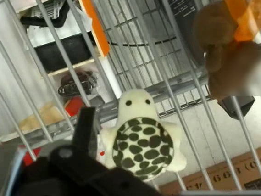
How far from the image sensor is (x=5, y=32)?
2.203 ft

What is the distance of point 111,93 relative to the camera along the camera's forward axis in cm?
69.4

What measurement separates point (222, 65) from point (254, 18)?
1.31 inches

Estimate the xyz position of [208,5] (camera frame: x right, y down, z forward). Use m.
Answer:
(0.051, -0.060, 0.215)

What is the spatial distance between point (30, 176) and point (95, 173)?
27 mm

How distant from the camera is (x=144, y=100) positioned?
0.818 feet

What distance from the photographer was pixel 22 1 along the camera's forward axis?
624 millimetres

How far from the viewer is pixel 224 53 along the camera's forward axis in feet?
0.685

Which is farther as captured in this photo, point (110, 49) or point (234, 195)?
point (110, 49)

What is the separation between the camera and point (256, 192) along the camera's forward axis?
0.324 ft

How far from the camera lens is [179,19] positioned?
0.709m

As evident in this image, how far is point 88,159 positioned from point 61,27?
20.85 inches

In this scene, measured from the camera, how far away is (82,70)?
26.28 inches

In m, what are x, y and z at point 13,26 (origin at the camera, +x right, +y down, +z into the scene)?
(-0.232, -0.143, 0.664)

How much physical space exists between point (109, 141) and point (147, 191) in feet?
0.547

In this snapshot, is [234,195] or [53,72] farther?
[53,72]

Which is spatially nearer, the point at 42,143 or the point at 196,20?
the point at 196,20
